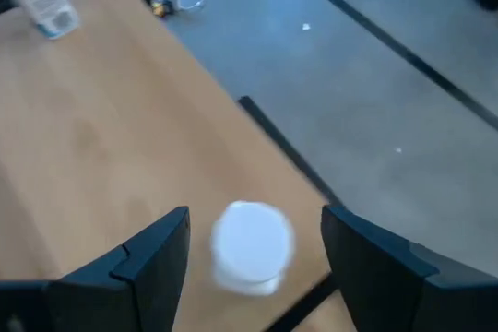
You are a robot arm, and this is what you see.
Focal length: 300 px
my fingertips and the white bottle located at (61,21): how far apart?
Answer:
roughly 30.6 centimetres
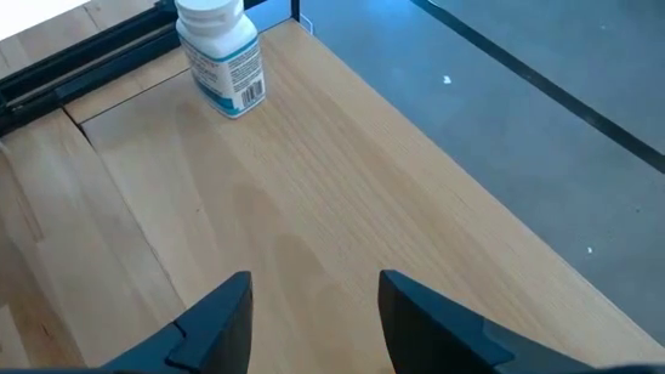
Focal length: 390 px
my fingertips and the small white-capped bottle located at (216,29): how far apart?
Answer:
roughly 19.3 centimetres
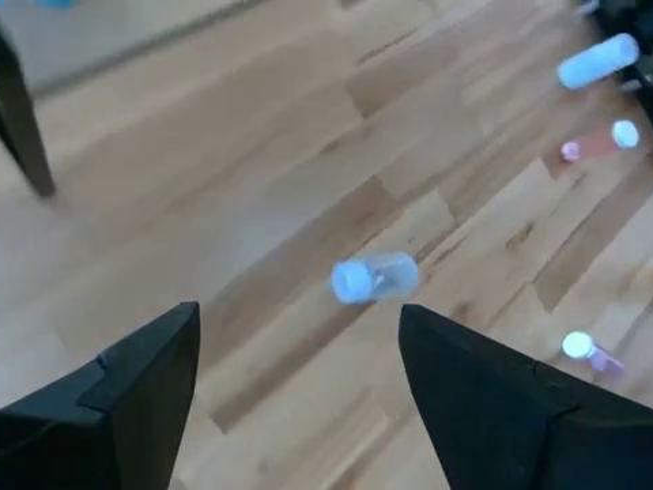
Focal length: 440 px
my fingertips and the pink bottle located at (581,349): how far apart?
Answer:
roughly 44.5 centimetres
